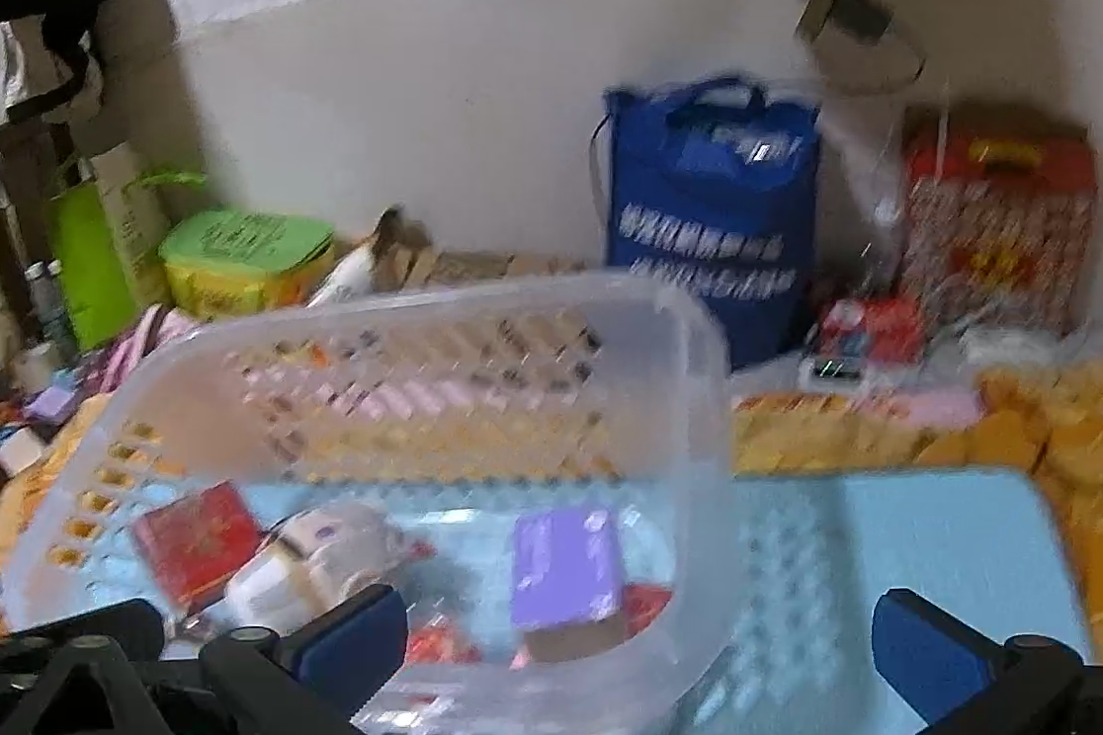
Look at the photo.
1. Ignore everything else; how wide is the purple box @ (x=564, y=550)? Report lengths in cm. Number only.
3.9
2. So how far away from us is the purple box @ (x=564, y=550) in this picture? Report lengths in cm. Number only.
26.7
